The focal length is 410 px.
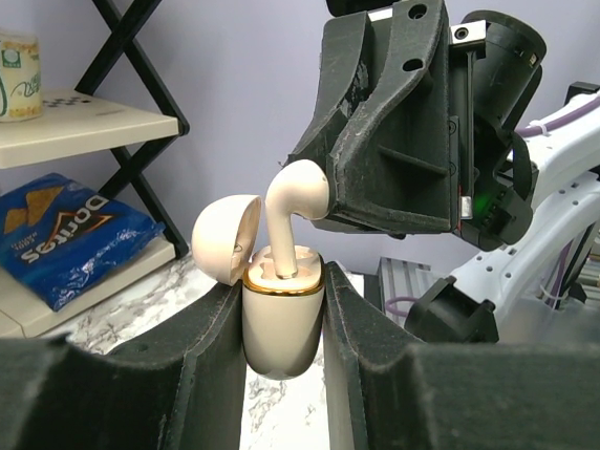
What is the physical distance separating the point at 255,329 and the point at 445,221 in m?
0.102

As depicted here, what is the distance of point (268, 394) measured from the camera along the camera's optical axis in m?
0.047

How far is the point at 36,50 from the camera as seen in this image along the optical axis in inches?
18.95

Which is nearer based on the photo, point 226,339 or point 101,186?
point 226,339

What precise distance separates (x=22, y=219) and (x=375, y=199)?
64.7 centimetres

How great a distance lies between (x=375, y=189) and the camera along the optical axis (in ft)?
0.417

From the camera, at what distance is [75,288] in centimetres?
50.8

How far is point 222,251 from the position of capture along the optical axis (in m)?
0.104

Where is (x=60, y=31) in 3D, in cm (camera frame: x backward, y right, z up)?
(-63.1, -37.2, 29.9)

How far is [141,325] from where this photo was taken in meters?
0.528

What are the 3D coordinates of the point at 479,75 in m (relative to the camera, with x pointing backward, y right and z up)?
(-0.238, 0.106, 0.088)

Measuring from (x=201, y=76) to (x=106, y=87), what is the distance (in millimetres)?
154

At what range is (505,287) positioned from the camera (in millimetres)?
408

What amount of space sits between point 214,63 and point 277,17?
12.1 cm

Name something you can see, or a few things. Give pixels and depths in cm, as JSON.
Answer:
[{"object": "charging case", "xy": [281, 326], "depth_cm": 8.9}]

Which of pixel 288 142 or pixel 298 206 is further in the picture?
pixel 288 142

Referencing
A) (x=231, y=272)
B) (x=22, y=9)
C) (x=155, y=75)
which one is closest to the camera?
(x=231, y=272)

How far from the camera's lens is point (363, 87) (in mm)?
172
